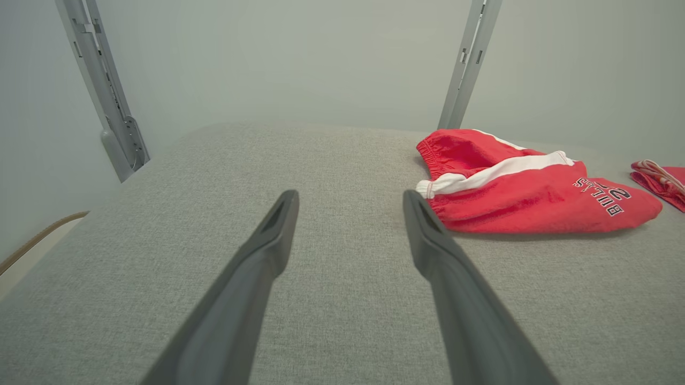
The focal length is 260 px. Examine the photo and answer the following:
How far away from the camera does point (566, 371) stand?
18.5 centimetres

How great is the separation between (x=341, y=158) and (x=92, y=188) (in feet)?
2.26

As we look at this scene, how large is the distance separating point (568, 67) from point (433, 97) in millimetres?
393

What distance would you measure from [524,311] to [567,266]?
8.3 cm

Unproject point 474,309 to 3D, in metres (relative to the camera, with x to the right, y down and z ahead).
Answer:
(0.031, 0.030, 0.061)

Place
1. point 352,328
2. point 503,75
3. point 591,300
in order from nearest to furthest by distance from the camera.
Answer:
1. point 352,328
2. point 591,300
3. point 503,75

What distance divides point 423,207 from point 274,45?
29.33 inches

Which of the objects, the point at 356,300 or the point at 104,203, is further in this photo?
the point at 104,203

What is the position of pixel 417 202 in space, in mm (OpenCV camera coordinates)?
(27, 7, 96)

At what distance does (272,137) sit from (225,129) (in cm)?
10.4

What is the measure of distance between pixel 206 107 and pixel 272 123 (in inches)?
16.28

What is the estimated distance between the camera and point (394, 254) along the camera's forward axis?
0.816 ft

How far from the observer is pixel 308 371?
17.5cm

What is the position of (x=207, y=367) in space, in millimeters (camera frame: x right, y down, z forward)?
(-28, 38, 52)

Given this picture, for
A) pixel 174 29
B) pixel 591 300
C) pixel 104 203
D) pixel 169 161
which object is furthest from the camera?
pixel 174 29

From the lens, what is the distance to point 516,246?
26.6cm

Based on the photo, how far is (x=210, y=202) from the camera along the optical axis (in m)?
0.29

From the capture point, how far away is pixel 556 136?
0.84 m

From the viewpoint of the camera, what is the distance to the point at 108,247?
239 mm

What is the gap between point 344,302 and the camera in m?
0.21

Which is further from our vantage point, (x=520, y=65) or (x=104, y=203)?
(x=520, y=65)

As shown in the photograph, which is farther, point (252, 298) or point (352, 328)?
point (352, 328)

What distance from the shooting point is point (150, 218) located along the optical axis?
0.895ft
